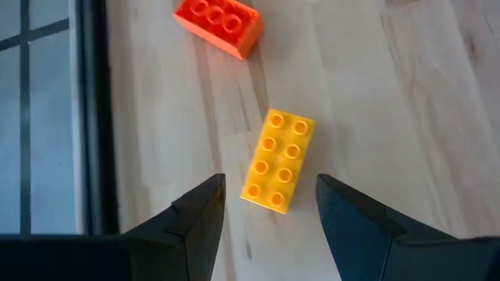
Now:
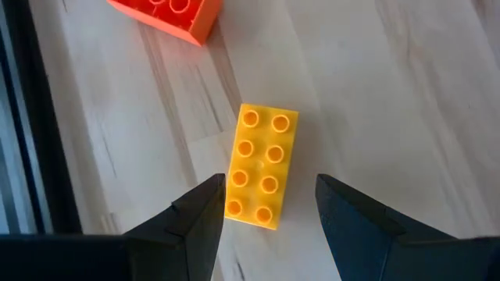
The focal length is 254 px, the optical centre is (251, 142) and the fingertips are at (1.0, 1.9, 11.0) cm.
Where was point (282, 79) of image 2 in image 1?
[305, 93]
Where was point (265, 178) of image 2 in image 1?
[281, 169]
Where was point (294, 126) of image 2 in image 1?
[310, 131]
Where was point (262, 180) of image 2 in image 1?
[279, 171]
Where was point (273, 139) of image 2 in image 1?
[292, 139]
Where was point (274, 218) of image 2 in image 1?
[285, 204]
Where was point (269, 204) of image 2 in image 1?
[282, 191]
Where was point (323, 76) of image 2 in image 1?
[338, 96]
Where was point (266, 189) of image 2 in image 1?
[281, 178]
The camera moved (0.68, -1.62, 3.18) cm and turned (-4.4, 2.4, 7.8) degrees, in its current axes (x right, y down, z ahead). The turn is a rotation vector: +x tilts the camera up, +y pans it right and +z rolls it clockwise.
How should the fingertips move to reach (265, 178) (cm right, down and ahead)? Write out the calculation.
In image 1: (281, 169)
Lens distortion: small
Corrected for the turn = (281, 169) rotated by (4.4, -2.4, -7.8) degrees = (272, 146)
Parallax in y = 146 − 178 = -32 px
Pixels from centre = 146 − 142 = 4 px
Depth = (focal length × move down − pixels from centre × move ahead) ÷ parallax = (254 × (-1.62) − 4 × 3.18) ÷ (-32) = (-411.48 − 12.72) ÷ (-32) = -424.2 ÷ (-32) = 13.3 cm
Right of the camera = (x − centre x) × depth ÷ focal length = (265 − 251) × 13.3 ÷ 254 = 0.7 cm
Down from the camera = (y − centre y) × depth ÷ focal length = (178 − 142) × 13.3 ÷ 254 = 1.9 cm
Offset = (right, down, depth) − fingertips = (0.7, 1.9, 13.3) − (1.0, 1.9, 11.0) = (-0.3, 0.0, 2.3) cm
Would closing now pinch that exact spot? no
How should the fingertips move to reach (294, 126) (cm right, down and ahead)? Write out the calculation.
In image 1: (310, 131)
Lens distortion: small
Corrected for the turn = (310, 131) rotated by (4.4, -2.4, -7.8) degrees = (296, 104)
Parallax in y = 104 − 126 = -22 px
Pixels from centre = 104 − 142 = -38 px
Depth = (focal length × move down − pixels from centre × move ahead) ÷ parallax = (254 × (-1.62) − (-38) × 3.18) ÷ (-22) = (-411.48 − (-120.84)) ÷ (-22) = -290.64 ÷ (-22) = 13.2 cm
Right of the camera = (x − centre x) × depth ÷ focal length = (294 − 251) × 13.2 ÷ 254 = 2.2 cm
Down from the camera = (y − centre y) × depth ÷ focal length = (126 − 142) × 13.2 ÷ 254 = -0.8 cm
Offset = (right, down, depth) − fingertips = (2.2, -0.8, 13.2) − (1.0, 1.9, 11.0) = (1.2, -2.7, 2.2) cm
Would closing now pinch that exact spot? no
